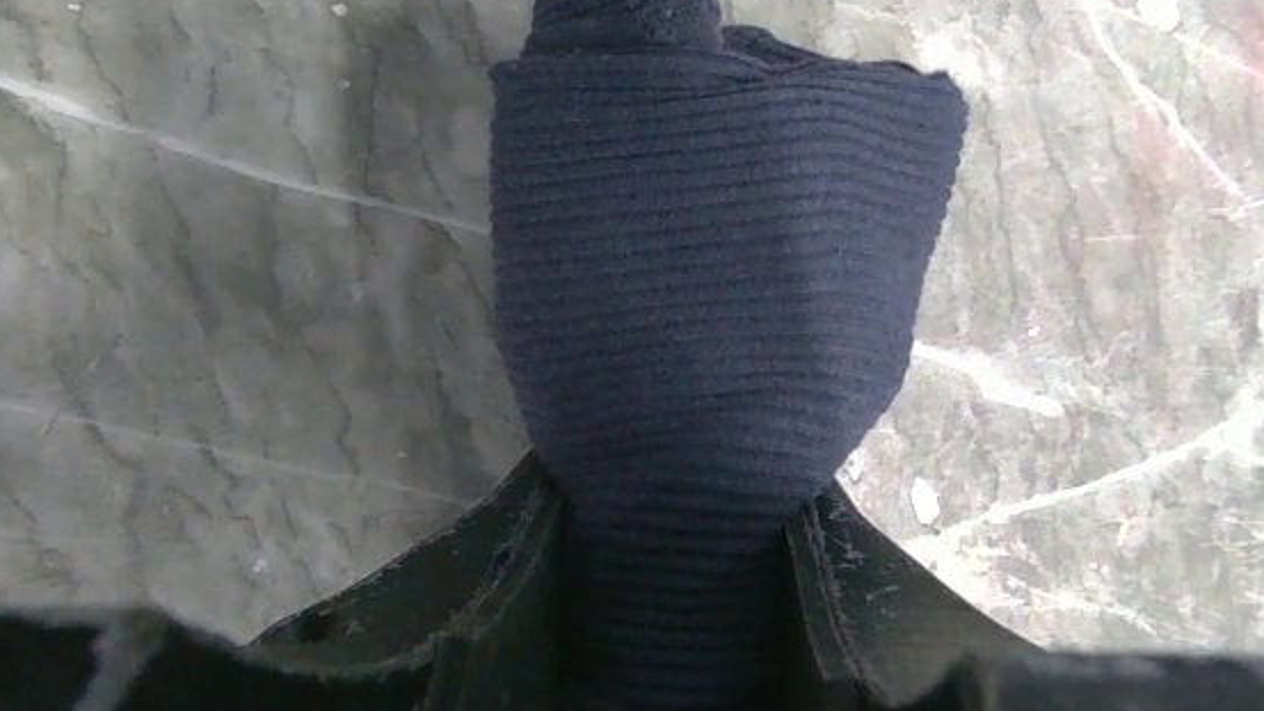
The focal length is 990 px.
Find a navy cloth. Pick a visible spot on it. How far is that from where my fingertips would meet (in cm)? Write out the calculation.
Where the fingertips would meet: pixel (693, 453), depth ≈ 14.9 cm
Navy cloth: pixel (725, 165), depth ≈ 10.3 cm
Ahead = object depth − fingertip depth = 10.3 − 14.9 = -4.6 cm
Right of the fingertips ≈ 0.5 cm
Down from the fingertips ≈ -3.5 cm
Total distance = √(ahead² + right² + down²) = √((-4.6)² + 0.5² + (-3.5)²) = 5.8 cm
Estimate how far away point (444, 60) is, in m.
0.14
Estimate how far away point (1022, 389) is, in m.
0.18
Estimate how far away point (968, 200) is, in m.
0.18
